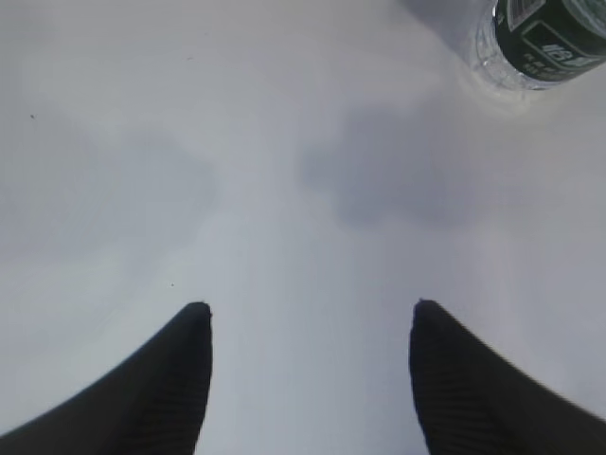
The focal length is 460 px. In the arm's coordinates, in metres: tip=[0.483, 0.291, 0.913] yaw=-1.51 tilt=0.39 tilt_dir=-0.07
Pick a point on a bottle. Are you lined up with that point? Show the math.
Bottle: at (535, 45)
Spot straight below the gripper: (294, 274)
Error right in the picture ≈ 0.106 m
Error up in the picture ≈ 0.111 m
Picture right, in the arm's axes = (cos(yaw), sin(yaw)) = (cos(-1.51), sin(-1.51)) = (0.061, -0.998)
Picture up, in the arm's axes = (-sin(yaw), cos(yaw)) = (0.998, 0.061)
Move = error right × picture right + error up × picture up = 0.106 × (0.061, -0.998) + 0.111 × (0.998, 0.061) = (0.117, -0.099) m
Target = tip + move = (0.483, 0.291) + (0.117, -0.099) = (0.600, 0.192) m
Length of the move = √(0.117² + (-0.099)²) = 0.153 m
Lined up (within 0.02 m)? 0.153 ≥ 0.02, so no
